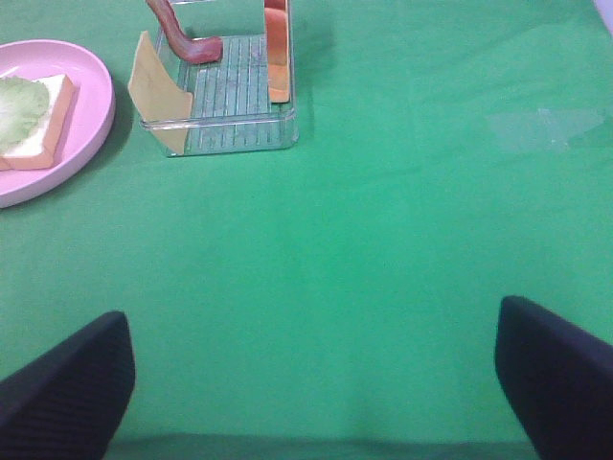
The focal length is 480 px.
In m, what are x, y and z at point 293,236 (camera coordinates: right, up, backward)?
(-0.010, -0.019, -0.383)

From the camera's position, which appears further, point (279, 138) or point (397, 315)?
point (279, 138)

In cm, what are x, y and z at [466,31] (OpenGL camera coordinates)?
(17.0, 19.2, -51.1)

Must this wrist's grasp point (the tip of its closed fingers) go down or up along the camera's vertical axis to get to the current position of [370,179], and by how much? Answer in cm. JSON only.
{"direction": "up", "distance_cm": 6.0}

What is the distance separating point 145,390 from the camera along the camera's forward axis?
32.5cm

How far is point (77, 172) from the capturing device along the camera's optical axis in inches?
16.70

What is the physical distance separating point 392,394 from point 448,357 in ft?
0.150

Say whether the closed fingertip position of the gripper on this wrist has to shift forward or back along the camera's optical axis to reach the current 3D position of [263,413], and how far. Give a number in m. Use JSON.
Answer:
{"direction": "forward", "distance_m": 0.191}

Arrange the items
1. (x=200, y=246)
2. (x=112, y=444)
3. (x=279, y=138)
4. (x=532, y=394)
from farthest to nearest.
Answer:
(x=279, y=138), (x=200, y=246), (x=112, y=444), (x=532, y=394)

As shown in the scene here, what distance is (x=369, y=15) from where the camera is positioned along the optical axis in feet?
1.761

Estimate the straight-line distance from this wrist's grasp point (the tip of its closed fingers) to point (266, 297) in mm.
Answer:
239

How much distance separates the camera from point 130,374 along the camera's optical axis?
11.9cm

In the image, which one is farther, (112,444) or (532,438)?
(112,444)

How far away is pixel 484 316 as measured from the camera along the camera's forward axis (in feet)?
1.105

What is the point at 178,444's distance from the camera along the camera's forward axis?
0.305 meters

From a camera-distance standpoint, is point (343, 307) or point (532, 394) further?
point (343, 307)

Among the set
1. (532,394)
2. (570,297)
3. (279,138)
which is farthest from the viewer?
(279,138)

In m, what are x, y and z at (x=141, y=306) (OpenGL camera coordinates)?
(-0.123, -0.070, -0.359)

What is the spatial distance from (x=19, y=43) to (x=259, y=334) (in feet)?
1.326

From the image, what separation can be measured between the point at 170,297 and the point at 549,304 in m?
0.273

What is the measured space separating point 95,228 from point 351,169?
0.221m

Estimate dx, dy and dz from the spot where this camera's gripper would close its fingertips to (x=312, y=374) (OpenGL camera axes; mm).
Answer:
(4, -77, -202)

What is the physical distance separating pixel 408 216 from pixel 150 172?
0.229m

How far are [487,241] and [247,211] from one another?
192 mm

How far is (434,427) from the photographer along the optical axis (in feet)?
0.985

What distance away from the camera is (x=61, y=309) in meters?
0.361

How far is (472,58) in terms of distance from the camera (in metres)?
0.486
